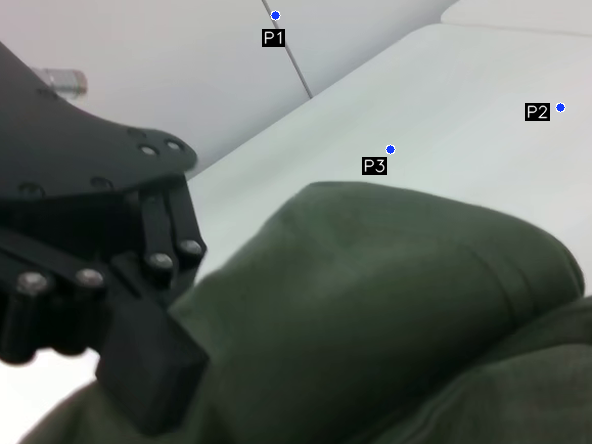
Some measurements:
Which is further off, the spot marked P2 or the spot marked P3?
The spot marked P3 is the farther one.
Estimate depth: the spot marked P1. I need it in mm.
Estimated at 683 mm.
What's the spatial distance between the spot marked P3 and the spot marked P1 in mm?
I'd say 260 mm.
